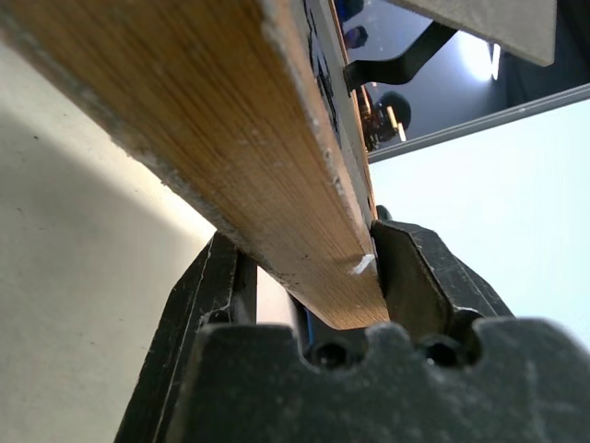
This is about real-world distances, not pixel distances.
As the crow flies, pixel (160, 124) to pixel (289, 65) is 2.3 cm.
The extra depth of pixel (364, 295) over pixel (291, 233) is 2.7 cm.
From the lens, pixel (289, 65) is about 5.4 cm away.
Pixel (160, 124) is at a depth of 6.0 cm.
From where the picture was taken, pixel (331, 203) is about 6.4 cm away.
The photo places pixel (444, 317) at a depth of 6.5 cm.
